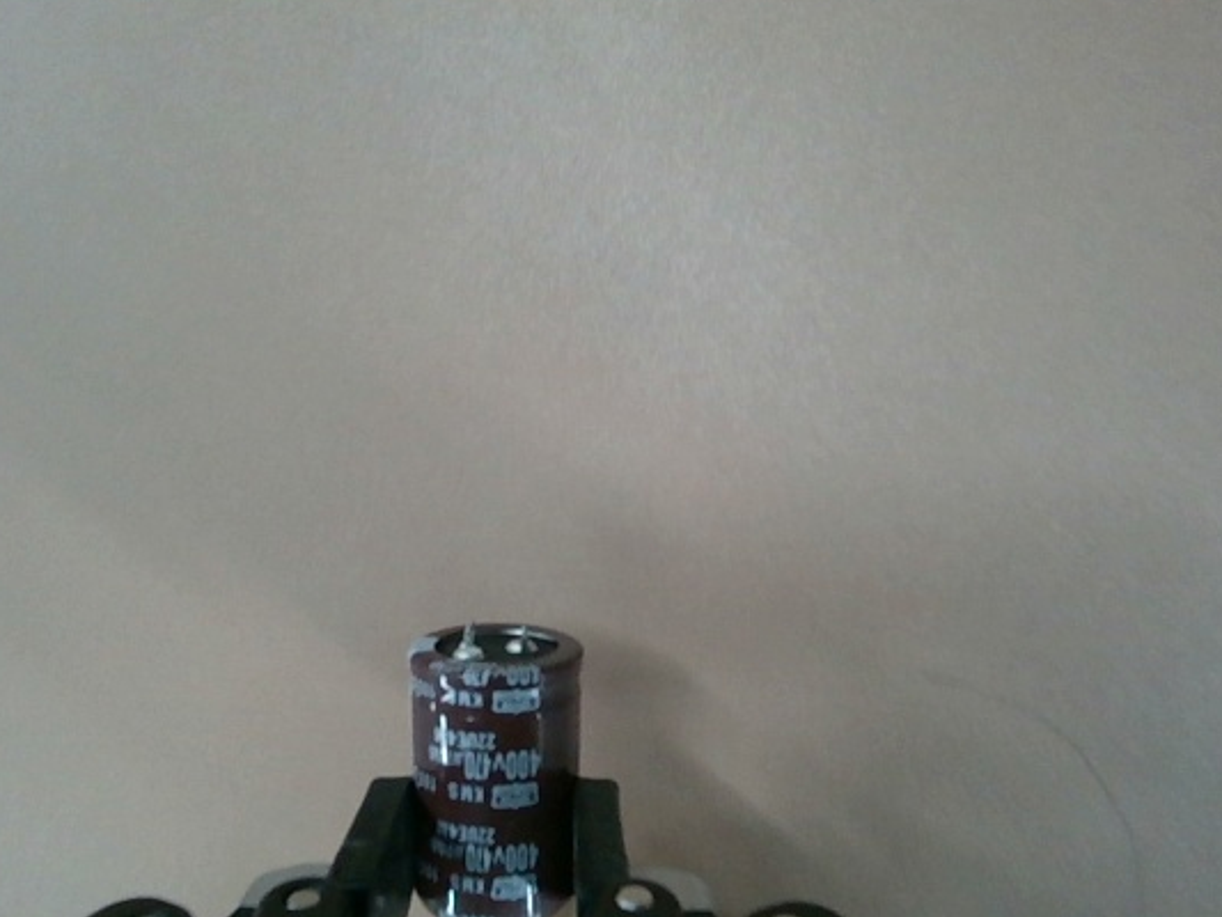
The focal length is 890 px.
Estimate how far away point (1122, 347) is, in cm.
16.7
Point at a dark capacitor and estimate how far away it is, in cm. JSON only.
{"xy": [494, 771], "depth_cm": 14.4}
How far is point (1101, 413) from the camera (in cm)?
16.9
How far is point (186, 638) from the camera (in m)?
0.239
